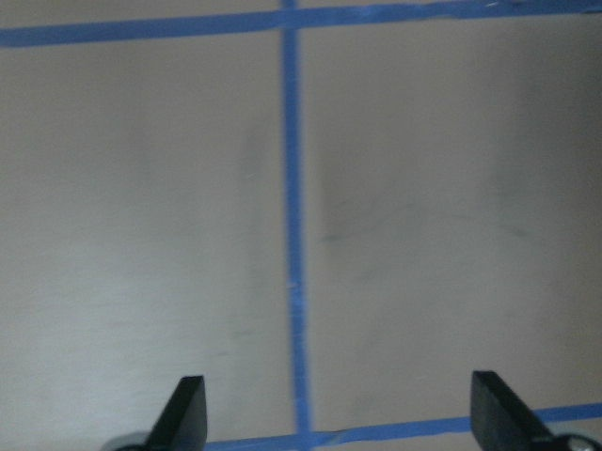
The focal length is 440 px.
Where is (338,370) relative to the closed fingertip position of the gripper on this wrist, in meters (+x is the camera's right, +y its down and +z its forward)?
(0.009, 0.027, 0.095)

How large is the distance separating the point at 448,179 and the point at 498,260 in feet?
0.18

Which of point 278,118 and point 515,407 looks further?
point 278,118

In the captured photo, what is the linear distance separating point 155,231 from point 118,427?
118 millimetres

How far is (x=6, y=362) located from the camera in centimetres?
24.7

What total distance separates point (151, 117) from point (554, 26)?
0.22 metres

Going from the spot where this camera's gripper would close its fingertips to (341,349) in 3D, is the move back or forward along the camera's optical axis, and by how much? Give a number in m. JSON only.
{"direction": "forward", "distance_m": 0.093}

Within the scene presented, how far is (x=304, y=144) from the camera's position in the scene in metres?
0.24

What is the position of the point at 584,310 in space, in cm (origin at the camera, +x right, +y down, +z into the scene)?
(16.5, 5.0, 25.6)

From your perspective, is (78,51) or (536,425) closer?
(536,425)

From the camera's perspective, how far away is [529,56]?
23.8 centimetres

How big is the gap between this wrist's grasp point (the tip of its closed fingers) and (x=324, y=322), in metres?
0.09

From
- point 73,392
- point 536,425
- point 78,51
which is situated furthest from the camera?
point 73,392

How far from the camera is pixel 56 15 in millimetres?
227

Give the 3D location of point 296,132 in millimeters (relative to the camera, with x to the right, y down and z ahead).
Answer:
(-3, -51, 238)

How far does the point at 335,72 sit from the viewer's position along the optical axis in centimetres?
23.5

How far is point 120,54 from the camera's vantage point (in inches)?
9.08

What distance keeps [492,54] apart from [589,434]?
0.23 metres

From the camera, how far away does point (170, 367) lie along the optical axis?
0.25 meters

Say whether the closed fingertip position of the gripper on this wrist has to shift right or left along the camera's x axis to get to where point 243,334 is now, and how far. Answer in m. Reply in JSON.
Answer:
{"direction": "left", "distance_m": 0.046}

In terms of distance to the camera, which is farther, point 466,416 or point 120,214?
point 466,416

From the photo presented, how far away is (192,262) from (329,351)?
0.09 metres

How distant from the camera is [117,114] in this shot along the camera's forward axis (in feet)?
0.77

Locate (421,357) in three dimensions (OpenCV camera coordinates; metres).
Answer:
(0.069, 0.077, 0.256)

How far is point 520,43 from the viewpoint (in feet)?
0.78

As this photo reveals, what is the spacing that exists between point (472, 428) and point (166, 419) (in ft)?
0.32

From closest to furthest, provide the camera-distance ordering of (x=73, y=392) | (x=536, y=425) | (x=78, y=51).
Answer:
(x=536, y=425), (x=78, y=51), (x=73, y=392)
